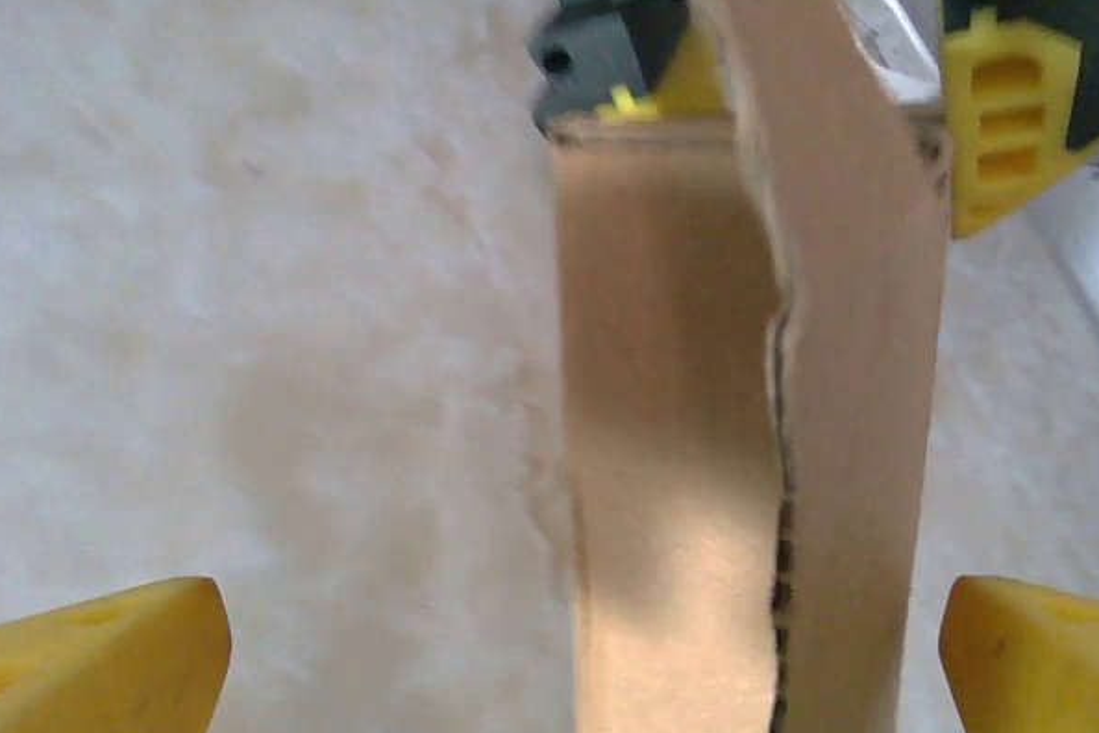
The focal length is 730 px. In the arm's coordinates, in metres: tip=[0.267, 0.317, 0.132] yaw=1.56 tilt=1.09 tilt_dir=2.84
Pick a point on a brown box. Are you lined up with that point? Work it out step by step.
Brown box: at (753, 260)
Going straight down, the gripper lands at: (355, 704)
Gap right in the picture: about 0.008 m
Gap up in the picture: about 0.039 m
Picture right, in the arm's axes = (cos(yaw), sin(yaw)) = (cos(1.56), sin(1.56)) = (0.011, 1.000)
Picture up, in the arm's axes = (-sin(yaw), cos(yaw)) = (-1.000, 0.011)
Move = gap right * picture right + gap up * picture up = 0.008 * (0.011, 1.000) + 0.039 * (-1.000, 0.011) = (-0.039, 0.008) m
Goal = tip + move = (0.267, 0.317) + (-0.039, 0.008) = (0.228, 0.325) m
Distance to move = sqrt((-0.039)^2 + 0.008^2) = 0.040 m
Lined up (within 0.02 m)? 0.040 >= 0.02, so no
